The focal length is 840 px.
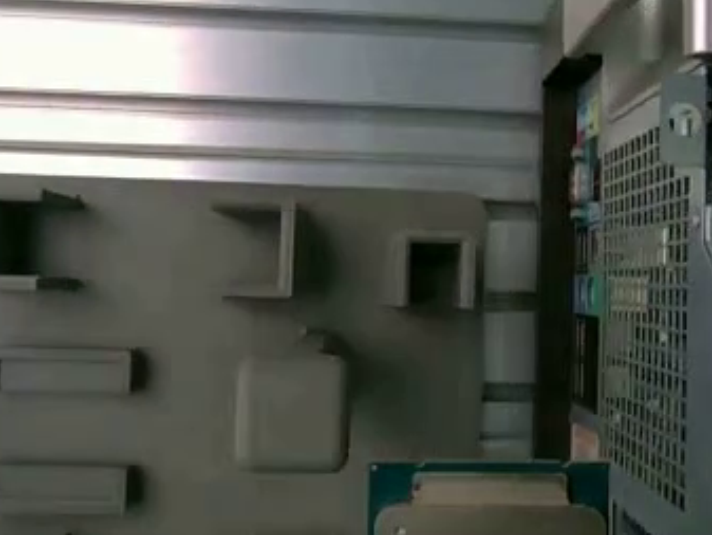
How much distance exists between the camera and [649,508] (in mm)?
249

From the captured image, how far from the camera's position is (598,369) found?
12.22 inches

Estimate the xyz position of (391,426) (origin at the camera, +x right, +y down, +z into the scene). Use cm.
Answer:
(1.6, 6.7, 35.9)

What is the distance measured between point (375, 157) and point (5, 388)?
7.01 inches

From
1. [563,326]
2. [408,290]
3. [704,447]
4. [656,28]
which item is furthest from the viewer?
[563,326]

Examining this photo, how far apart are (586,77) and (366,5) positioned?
0.103m

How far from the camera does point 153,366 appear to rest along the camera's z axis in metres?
0.360

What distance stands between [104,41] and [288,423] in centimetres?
22.3

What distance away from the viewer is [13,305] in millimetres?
361

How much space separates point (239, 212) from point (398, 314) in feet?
0.259

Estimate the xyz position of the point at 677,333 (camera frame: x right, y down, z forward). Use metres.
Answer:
(0.091, 0.019, 0.229)

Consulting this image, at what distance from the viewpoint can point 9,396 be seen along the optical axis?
35.9 centimetres

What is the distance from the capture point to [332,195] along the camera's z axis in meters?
0.361

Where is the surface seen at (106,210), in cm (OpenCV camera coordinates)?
(-10.3, -2.4, 36.2)

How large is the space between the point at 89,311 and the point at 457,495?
0.246 m

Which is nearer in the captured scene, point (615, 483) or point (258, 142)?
point (615, 483)

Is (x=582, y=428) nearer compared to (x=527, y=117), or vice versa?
(x=582, y=428)

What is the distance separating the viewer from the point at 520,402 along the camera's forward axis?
1.200 feet

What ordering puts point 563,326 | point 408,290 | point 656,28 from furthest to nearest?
1. point 563,326
2. point 408,290
3. point 656,28

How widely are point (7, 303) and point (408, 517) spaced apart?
26.1cm

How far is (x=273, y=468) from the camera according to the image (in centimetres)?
22.1

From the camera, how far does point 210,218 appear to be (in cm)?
36.1
